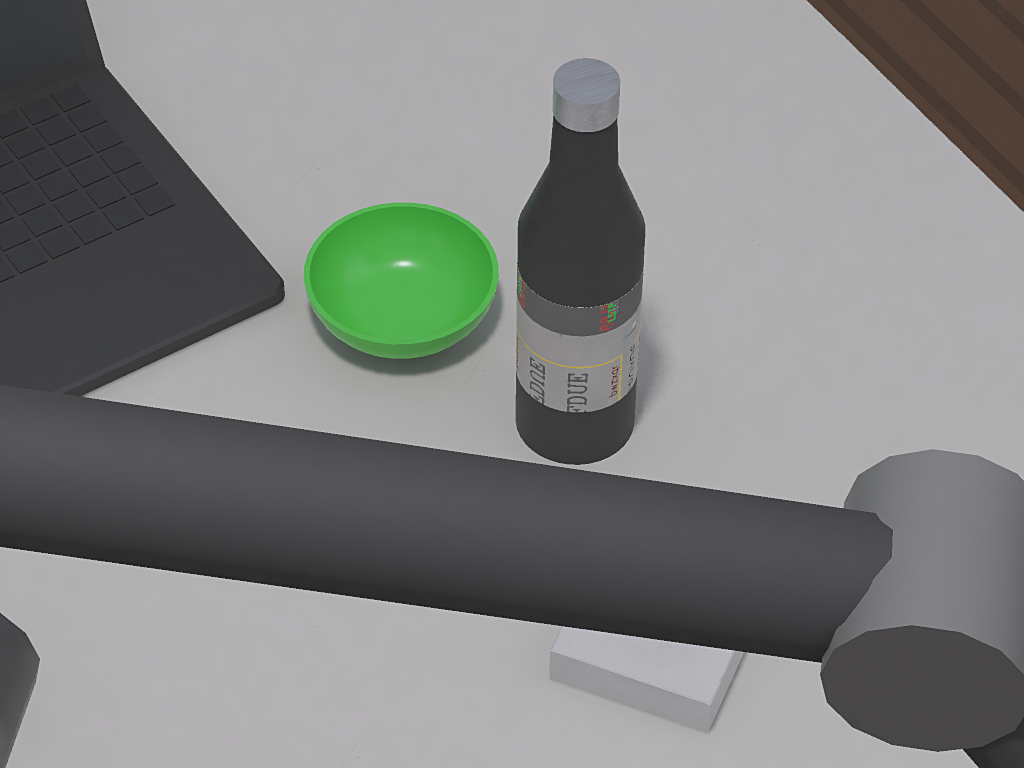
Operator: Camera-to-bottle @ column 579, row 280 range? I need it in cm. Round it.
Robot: 136
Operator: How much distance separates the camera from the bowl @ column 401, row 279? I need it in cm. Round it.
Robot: 154
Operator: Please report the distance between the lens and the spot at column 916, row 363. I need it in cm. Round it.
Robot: 151
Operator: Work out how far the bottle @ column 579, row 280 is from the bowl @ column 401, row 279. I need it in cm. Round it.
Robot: 20
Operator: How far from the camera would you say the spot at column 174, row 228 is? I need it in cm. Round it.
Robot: 155
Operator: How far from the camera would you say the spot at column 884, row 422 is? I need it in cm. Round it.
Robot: 148
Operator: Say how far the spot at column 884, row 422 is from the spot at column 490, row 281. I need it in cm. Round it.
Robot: 21
